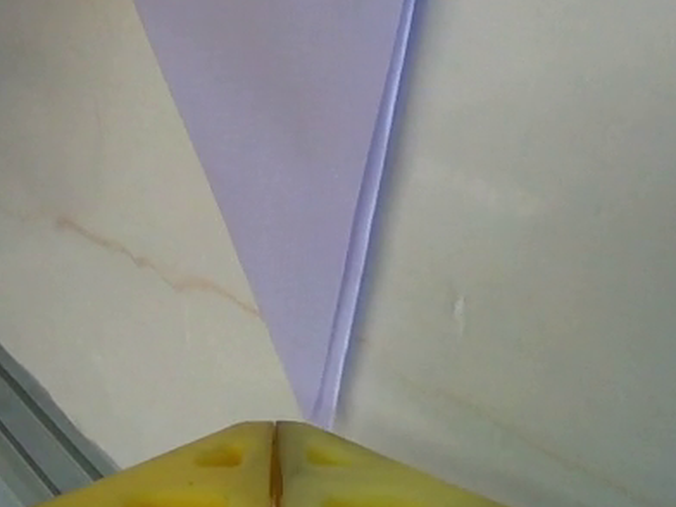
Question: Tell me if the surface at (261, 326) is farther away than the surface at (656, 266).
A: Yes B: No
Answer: A

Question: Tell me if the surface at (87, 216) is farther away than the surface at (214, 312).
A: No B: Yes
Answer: B

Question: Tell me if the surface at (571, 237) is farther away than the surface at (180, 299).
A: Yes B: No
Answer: B

